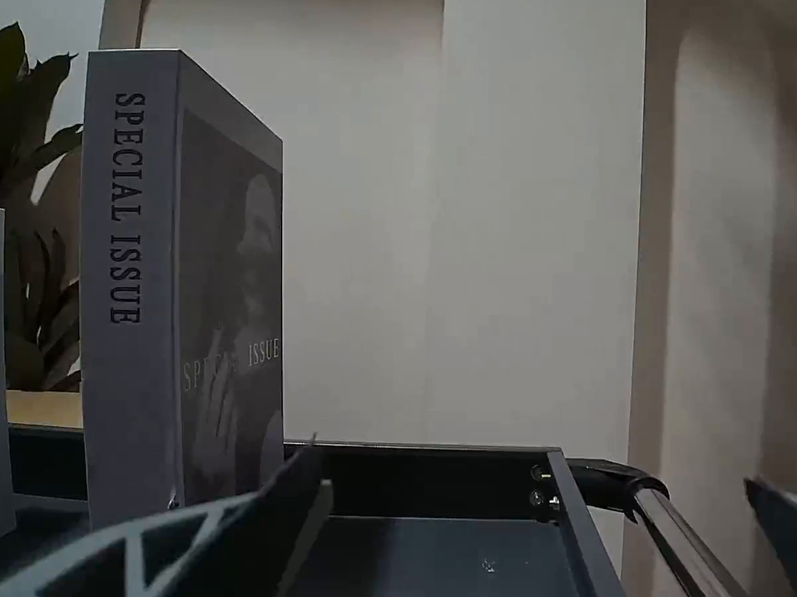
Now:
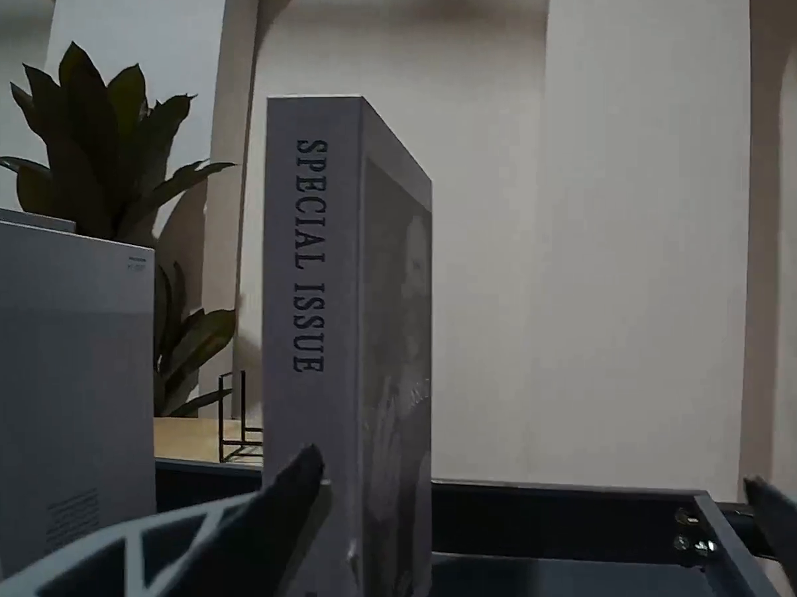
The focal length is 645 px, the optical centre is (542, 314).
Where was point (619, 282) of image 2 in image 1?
[514, 255]
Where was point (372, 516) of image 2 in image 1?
[197, 468]
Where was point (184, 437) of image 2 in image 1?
[53, 408]
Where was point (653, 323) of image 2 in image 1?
[547, 296]
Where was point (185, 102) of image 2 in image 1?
[65, 62]
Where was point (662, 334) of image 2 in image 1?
[556, 306]
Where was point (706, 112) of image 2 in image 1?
[601, 87]
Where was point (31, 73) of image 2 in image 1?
out of view
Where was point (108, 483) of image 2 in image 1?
out of view
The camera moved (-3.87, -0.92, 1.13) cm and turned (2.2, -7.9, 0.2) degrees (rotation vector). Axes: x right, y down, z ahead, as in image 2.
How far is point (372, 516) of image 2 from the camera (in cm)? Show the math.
Same point in image 1: (197, 468)
Lens distortion: too large to triangulate
Depth ≈ 28.1 cm
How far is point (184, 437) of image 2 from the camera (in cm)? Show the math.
Same point in image 1: (53, 408)
Lens distortion: too large to triangulate
Depth ≈ 114.8 cm
